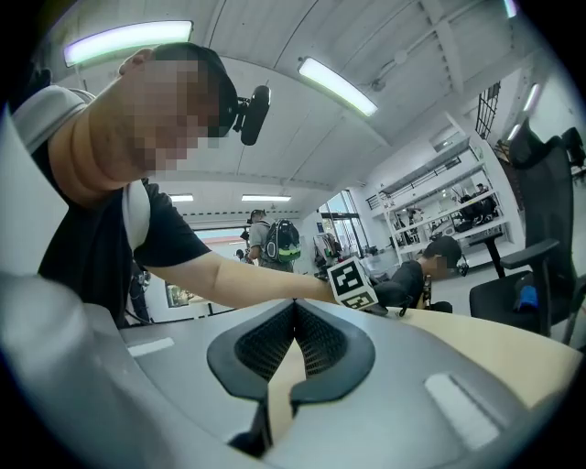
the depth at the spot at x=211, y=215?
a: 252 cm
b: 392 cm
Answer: b: 392 cm
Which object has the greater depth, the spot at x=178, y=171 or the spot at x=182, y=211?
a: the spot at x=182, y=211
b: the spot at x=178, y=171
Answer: a: the spot at x=182, y=211
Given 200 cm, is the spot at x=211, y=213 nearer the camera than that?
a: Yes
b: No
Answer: b: No
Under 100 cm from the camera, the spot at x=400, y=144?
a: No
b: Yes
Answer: a: No
